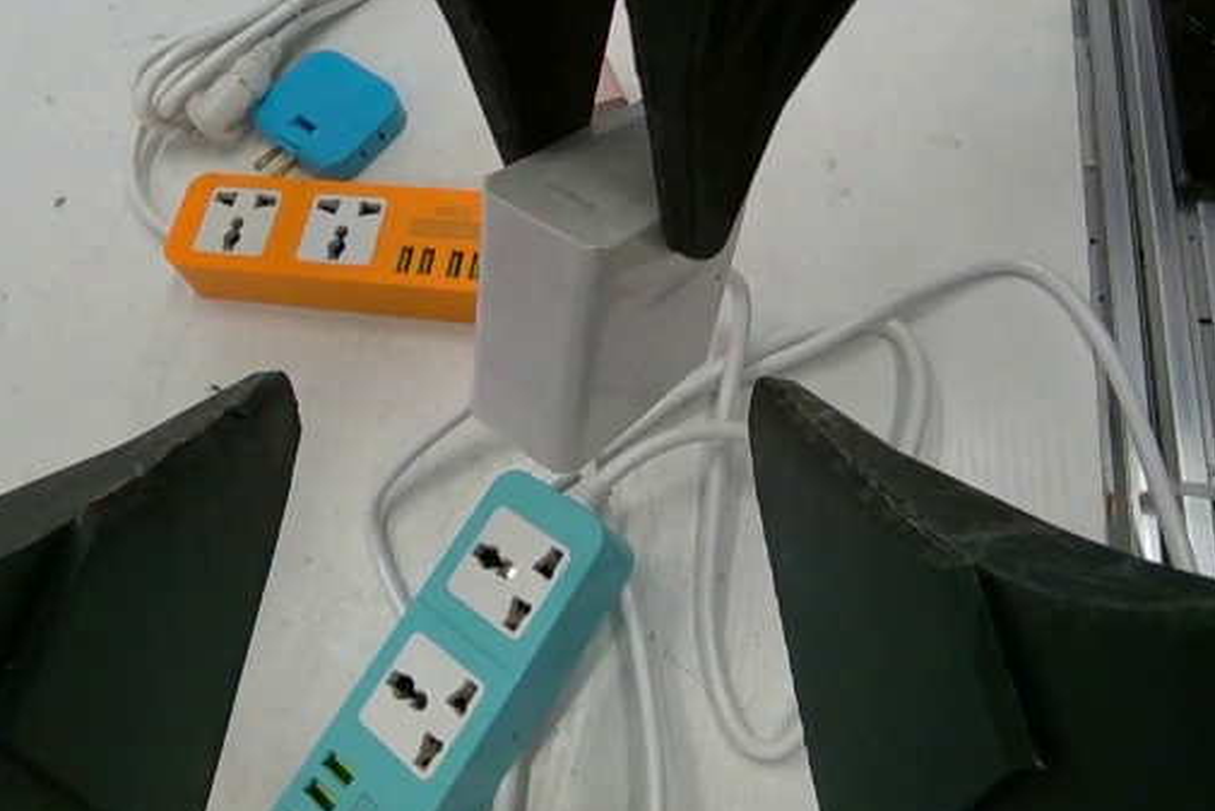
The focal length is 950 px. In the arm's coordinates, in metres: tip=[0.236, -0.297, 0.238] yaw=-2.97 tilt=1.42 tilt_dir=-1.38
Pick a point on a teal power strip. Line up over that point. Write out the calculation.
Teal power strip: at (470, 670)
Spot straight below the gripper: (553, 480)
Gap right in the picture ≈ -0.048 m
Gap up in the picture ≈ -0.012 m
Picture right, in the arm's axes = (cos(yaw), sin(yaw)) = (cos(-2.97), sin(-2.97)) = (-0.985, -0.171)
Picture up, in the arm's axes = (-sin(yaw), cos(yaw)) = (0.171, -0.985)
Move = gap right × picture right + gap up × picture up = -0.048 × (-0.985, -0.171) + (-0.012) × (0.171, -0.985) = (0.045, 0.020) m
Target = tip + move = (0.236, -0.297) + (0.045, 0.020) = (0.281, -0.277) m
Distance to move = √(0.045² + 0.020²) = 0.049 m
Lined up before moving (within 0.02 m)? 0.049 ≥ 0.02, so no
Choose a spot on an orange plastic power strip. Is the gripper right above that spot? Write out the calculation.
Orange plastic power strip: at (390, 249)
Spot straight below the gripper: (553, 480)
Gap right in the picture ≈ -0.092 m
Gap up in the picture ≈ 0.157 m
Picture right, in the arm's axes = (cos(yaw), sin(yaw)) = (cos(-2.97), sin(-2.97)) = (-0.985, -0.171)
Picture up, in the arm's axes = (-sin(yaw), cos(yaw)) = (0.171, -0.985)
Move = gap right × picture right + gap up × picture up = -0.092 × (-0.985, -0.171) + 0.157 × (0.171, -0.985) = (0.117, -0.139) m
Target = tip + move = (0.236, -0.297) + (0.117, -0.139) = (0.353, -0.436) m
Distance to move = √(0.117² + (-0.139)²) = 0.182 m
Lined up (within 0.02 m)? 0.182 ≥ 0.02, so no
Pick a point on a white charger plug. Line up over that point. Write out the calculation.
White charger plug: at (595, 314)
Spot straight below the gripper: (553, 480)
Gap right in the picture ≈ 0.012 m
Gap up in the picture ≈ 0.017 m
Picture right, in the arm's axes = (cos(yaw), sin(yaw)) = (cos(-2.97), sin(-2.97)) = (-0.985, -0.171)
Picture up, in the arm's axes = (-sin(yaw), cos(yaw)) = (0.171, -0.985)
Move = gap right × picture right + gap up × picture up = 0.012 × (-0.985, -0.171) + 0.017 × (0.171, -0.985) = (-0.009, -0.019) m
Target = tip + move = (0.236, -0.297) + (-0.009, -0.019) = (0.227, -0.316) m
Distance to move = √((-0.009)² + (-0.019)²) = 0.021 m
Lined up before moving (within 0.02 m)? 0.021 ≥ 0.02, so no
